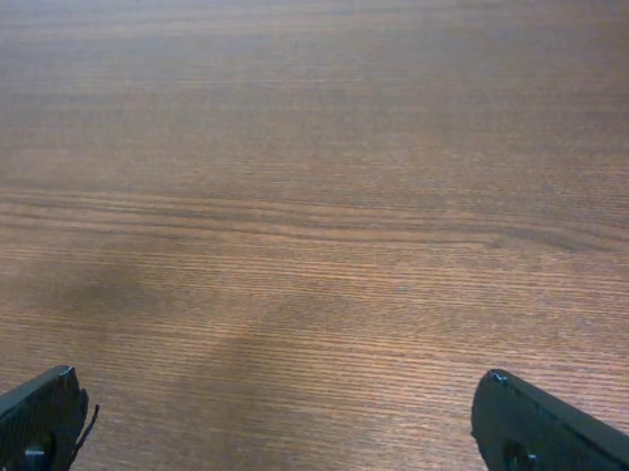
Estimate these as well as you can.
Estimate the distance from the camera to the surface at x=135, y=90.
approx. 38.1cm

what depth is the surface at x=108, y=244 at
approx. 26.8cm

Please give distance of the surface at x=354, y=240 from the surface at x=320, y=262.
approx. 2.7cm

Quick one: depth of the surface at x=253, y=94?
approx. 36.8cm

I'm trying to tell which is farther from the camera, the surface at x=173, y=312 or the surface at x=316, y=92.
the surface at x=316, y=92

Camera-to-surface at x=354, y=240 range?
approx. 26.6cm

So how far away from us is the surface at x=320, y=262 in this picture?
approx. 25.6cm

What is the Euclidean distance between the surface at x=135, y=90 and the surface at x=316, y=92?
approx. 16.8cm

